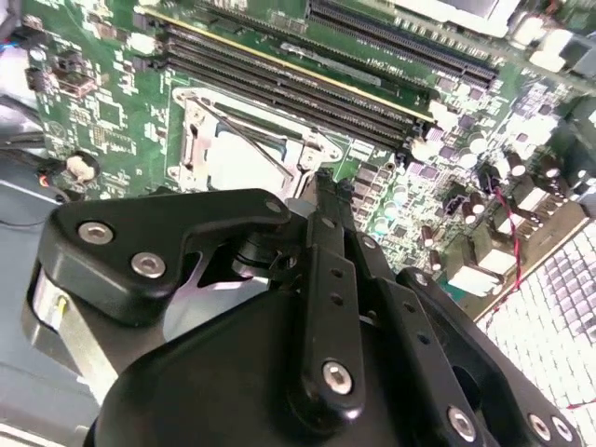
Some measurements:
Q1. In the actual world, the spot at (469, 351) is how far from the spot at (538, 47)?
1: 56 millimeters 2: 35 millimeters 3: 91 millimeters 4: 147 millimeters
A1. 3

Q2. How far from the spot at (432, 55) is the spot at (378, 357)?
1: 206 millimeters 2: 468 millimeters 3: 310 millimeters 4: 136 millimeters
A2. 4

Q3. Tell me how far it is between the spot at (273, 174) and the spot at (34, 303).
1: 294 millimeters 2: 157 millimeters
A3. 2

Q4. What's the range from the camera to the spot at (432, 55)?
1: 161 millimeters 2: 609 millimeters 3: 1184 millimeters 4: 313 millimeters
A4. 1

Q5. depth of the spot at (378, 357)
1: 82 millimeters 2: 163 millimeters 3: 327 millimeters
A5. 1

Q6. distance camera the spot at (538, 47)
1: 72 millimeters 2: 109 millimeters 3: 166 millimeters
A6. 2

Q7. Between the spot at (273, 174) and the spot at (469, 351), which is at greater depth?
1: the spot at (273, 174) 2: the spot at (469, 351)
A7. 1

